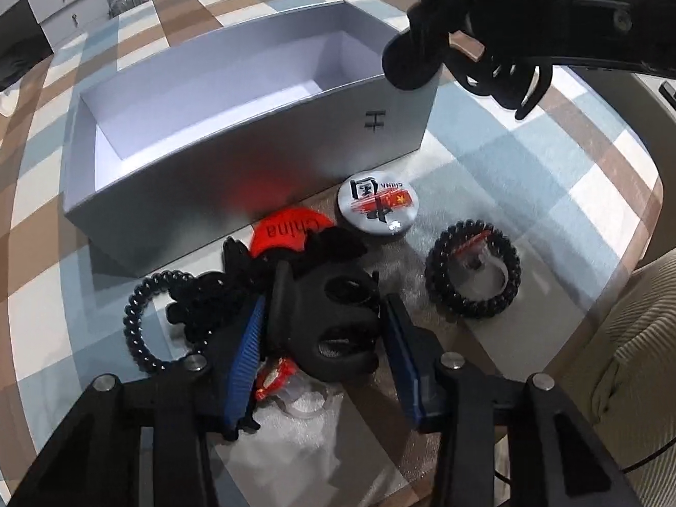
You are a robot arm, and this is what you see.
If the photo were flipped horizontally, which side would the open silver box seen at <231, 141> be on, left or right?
right

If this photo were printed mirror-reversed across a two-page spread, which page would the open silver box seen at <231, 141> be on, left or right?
right

